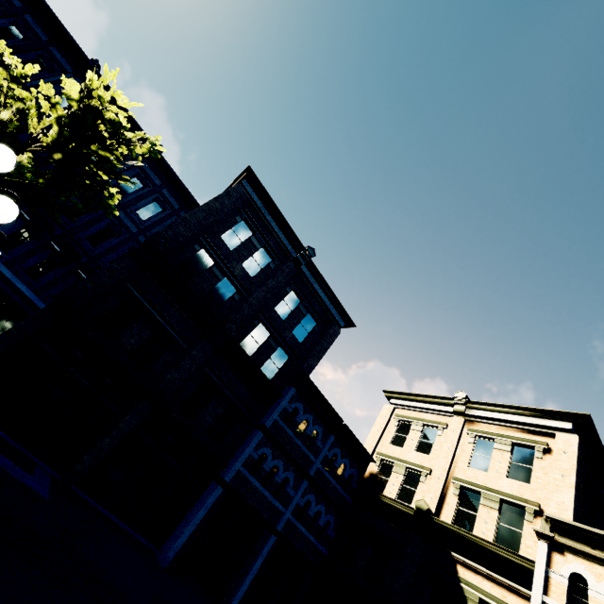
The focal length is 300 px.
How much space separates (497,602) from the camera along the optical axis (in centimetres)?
1145

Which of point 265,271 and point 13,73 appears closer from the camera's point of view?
point 13,73

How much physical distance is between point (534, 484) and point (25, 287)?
24935 mm

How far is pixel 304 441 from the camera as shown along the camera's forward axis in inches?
650

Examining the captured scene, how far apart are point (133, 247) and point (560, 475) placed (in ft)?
77.8

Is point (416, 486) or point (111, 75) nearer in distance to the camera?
point (111, 75)

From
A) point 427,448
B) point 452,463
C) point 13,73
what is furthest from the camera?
point 427,448

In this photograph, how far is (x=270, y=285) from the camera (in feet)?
55.9

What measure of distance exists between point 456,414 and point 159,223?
2140 cm

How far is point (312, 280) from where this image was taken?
62.1 ft

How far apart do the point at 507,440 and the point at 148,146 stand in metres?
21.4

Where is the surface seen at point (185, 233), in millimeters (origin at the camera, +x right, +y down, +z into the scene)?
(-5557, -3262, 14398)

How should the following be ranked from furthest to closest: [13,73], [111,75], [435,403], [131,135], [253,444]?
[435,403], [253,444], [131,135], [111,75], [13,73]

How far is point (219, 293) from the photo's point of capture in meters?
15.4

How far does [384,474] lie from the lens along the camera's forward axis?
60.9 ft

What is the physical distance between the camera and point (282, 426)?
15.7 m

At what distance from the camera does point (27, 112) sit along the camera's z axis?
9.26 metres

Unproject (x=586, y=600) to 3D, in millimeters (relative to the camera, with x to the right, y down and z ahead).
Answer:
(9518, 9991, 10102)

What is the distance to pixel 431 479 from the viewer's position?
53.8 ft

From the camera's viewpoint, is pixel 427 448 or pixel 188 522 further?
pixel 427 448

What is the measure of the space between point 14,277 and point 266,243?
1172cm

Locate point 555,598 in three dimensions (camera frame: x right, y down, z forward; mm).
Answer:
(8725, 10220, 10398)

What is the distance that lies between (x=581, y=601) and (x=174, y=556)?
14600 millimetres
